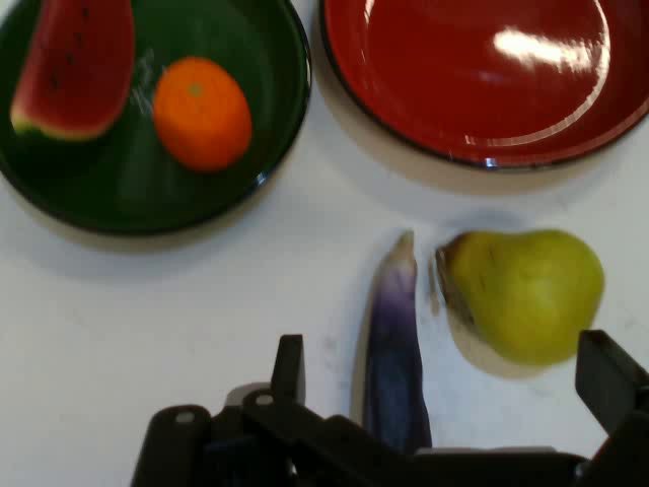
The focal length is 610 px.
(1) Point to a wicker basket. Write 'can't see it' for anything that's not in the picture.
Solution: can't see it
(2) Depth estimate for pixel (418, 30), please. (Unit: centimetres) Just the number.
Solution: 44.7
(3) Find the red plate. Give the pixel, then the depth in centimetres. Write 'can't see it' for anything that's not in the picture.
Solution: (477, 71), 43.6 cm
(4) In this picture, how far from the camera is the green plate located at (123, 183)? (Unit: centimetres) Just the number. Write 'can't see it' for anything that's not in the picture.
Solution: 42.0
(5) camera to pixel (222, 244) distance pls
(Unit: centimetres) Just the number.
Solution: 40.9
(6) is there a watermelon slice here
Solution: Yes
